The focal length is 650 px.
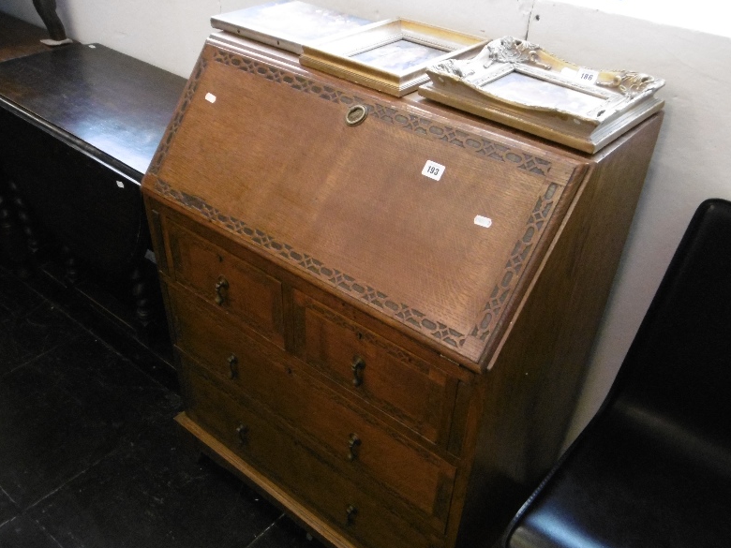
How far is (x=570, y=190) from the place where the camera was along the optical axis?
0.94 metres

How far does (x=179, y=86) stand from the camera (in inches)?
82.0

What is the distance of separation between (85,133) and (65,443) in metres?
0.88

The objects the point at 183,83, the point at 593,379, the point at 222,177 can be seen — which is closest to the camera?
the point at 222,177

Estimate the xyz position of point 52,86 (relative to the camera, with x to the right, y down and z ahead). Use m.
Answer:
(-0.96, -0.58, 2.05)

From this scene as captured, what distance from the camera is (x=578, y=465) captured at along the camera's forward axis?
124 centimetres

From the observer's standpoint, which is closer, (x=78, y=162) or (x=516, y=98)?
(x=516, y=98)

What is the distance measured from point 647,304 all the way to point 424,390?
621mm

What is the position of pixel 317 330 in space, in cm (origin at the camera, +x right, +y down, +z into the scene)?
(-9, 10, 118)

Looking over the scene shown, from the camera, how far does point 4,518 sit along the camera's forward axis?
168 cm

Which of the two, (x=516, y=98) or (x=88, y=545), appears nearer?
(x=516, y=98)

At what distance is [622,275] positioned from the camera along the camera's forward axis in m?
1.40

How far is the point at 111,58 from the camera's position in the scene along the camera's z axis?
2273mm

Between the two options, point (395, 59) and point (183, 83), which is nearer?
point (395, 59)

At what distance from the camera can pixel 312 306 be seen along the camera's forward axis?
3.77 feet

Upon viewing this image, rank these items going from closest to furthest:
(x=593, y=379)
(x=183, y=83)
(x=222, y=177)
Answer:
(x=222, y=177), (x=593, y=379), (x=183, y=83)

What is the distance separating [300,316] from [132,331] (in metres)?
1.18

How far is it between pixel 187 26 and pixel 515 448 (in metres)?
1.53

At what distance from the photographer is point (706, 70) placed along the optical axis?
1123mm

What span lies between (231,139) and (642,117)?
730 mm

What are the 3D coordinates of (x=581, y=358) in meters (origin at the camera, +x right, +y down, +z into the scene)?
(0.48, 0.19, 1.43)

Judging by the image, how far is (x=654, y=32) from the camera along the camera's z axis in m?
1.15

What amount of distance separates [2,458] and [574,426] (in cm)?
158
